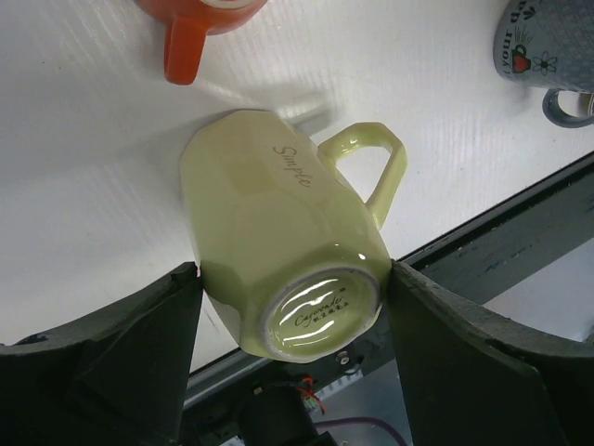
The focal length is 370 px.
Operator: Looking down from my wrist, is the orange mug seen at (190, 19) off to my left? Reply YES or NO.
Robot: YES.
Operator: How far does the arm still need to advance before the fingertips are even with the orange mug seen at (190, 19)?
Robot: 0.058 m from the fingertips.
Operator: tool tip to the pale green mug seen at (291, 253), distance please
Robot: 0.035 m.
